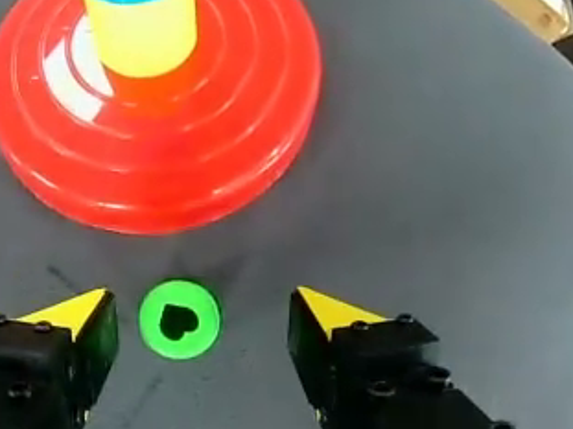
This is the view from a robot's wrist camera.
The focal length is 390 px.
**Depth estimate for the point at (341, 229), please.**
0.18 metres

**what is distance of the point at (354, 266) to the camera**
0.18 metres

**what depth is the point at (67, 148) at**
0.14 metres

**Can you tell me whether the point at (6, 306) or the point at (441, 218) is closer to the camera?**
The point at (6, 306)

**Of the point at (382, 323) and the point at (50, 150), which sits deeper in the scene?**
The point at (50, 150)

